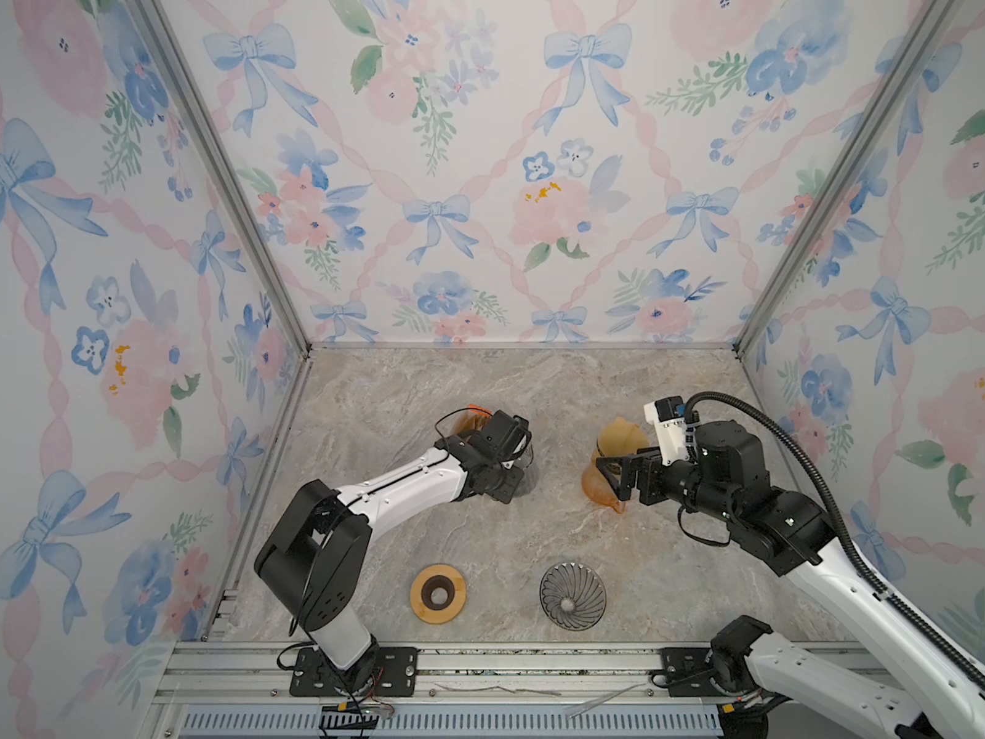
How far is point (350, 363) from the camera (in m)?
1.21
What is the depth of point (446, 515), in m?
0.94
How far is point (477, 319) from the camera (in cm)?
122.6
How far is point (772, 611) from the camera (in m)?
0.82
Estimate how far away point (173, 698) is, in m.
0.73
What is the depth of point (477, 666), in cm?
76.9
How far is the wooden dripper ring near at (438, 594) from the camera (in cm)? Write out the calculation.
Edge pixels: (417, 573), (458, 615)
True span ≈ 10.3 cm
Span in pixels = √((458 - 417)² + (615 - 573)²) = 59 px
Focal length ≈ 460 px
Distance = focal length × true span / span in pixels = 460 × 10.3 / 59 = 80.3 cm
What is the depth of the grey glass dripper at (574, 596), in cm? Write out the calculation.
Edge pixels: (544, 581), (603, 611)
True span ≈ 10.6 cm
Span in pixels = √((603 - 544)² + (611 - 581)²) = 66 px
Distance = focal length × true span / span in pixels = 460 × 10.6 / 66 = 73.9 cm
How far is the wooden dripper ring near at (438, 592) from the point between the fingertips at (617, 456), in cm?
41.2
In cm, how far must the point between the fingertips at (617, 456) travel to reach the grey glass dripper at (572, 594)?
27.5
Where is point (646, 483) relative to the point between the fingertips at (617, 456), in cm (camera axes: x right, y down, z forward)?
1.1, 2.1, -10.8
